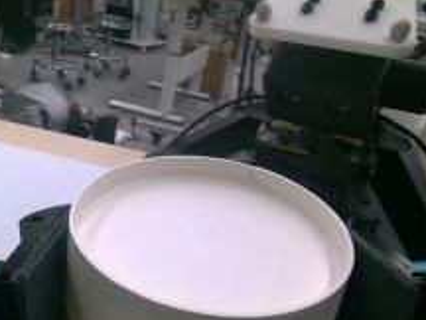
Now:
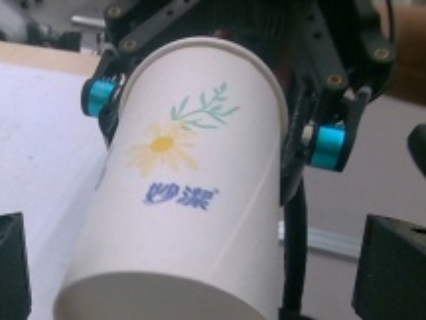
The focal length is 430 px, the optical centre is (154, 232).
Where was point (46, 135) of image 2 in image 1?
hidden
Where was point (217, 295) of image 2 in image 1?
out of view
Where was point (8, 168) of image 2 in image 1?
hidden
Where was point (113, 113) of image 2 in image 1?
hidden
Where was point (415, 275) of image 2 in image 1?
on the gripper
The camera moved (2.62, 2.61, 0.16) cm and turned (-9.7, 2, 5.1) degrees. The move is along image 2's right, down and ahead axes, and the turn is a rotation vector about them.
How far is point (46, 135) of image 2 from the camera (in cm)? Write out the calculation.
In image 1: hidden, so can't triangulate
Depth ≈ 35.9 cm
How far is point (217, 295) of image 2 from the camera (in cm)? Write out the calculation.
In image 1: out of view, so can't triangulate
Depth ≈ 7.7 cm
